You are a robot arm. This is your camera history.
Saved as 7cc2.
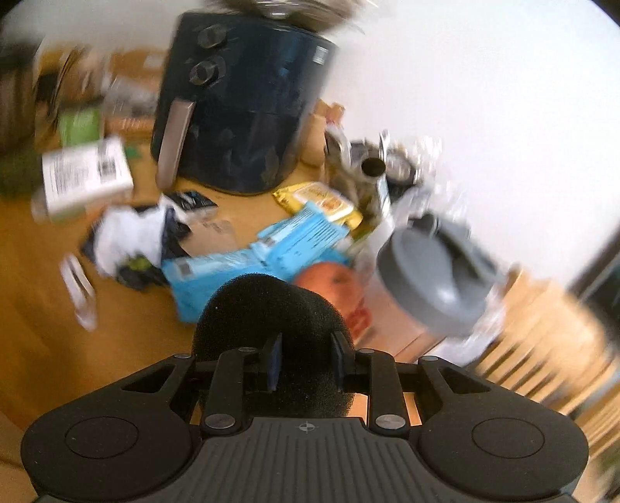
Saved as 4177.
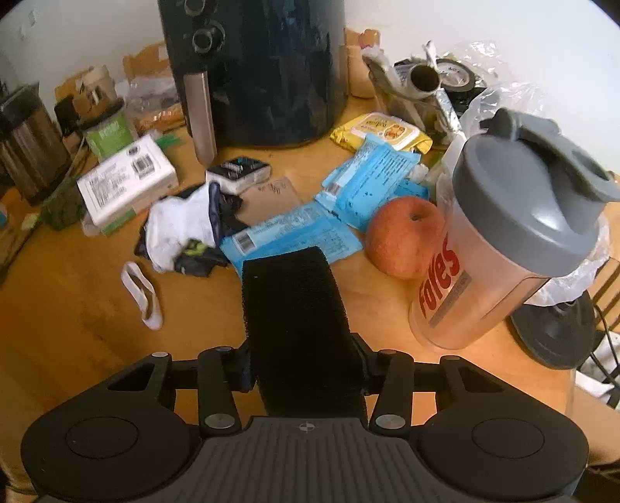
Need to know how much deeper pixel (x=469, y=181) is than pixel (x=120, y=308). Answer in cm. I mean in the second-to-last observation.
38.1 cm.
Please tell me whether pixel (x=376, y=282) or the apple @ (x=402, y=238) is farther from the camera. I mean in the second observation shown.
Pixel (x=376, y=282).
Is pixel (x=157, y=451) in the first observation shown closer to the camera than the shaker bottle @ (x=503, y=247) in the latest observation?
Yes.
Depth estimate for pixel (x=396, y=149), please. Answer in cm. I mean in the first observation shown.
41.8 cm.
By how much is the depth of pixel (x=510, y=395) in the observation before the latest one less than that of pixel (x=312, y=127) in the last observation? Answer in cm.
30.8 cm.
